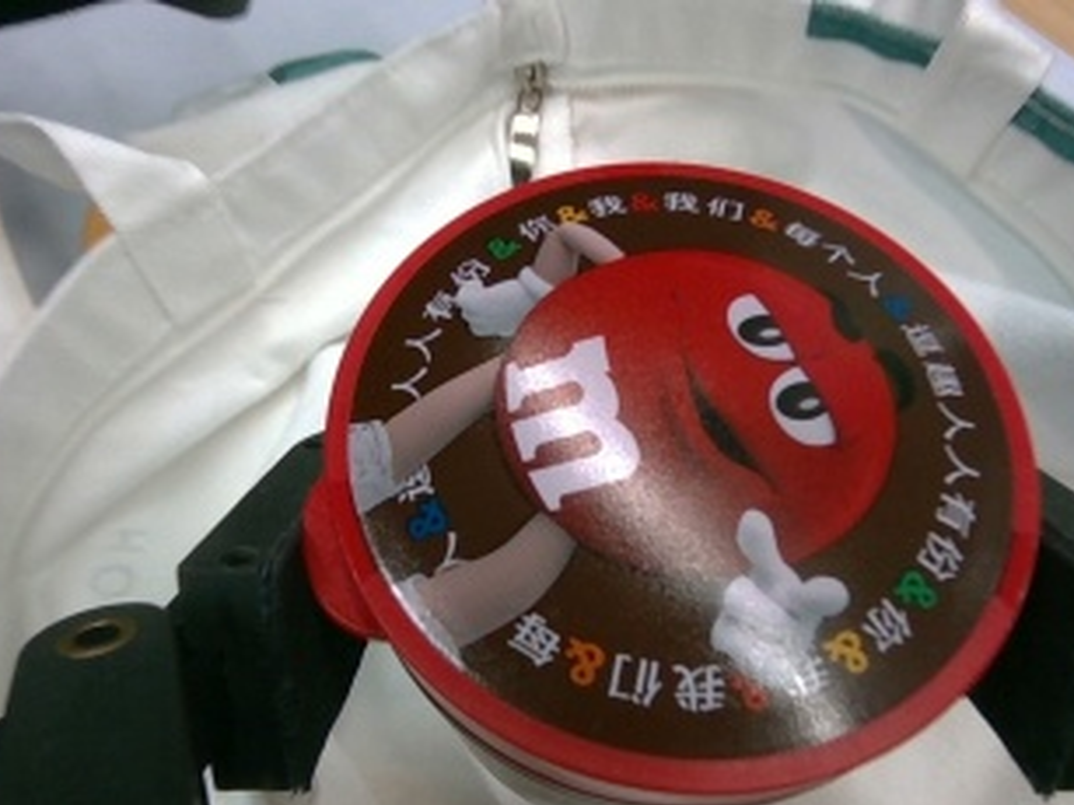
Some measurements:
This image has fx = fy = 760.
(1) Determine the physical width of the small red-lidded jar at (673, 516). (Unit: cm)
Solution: approximately 6.9 centimetres
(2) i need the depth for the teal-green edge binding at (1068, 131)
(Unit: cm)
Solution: approximately 17.0 centimetres
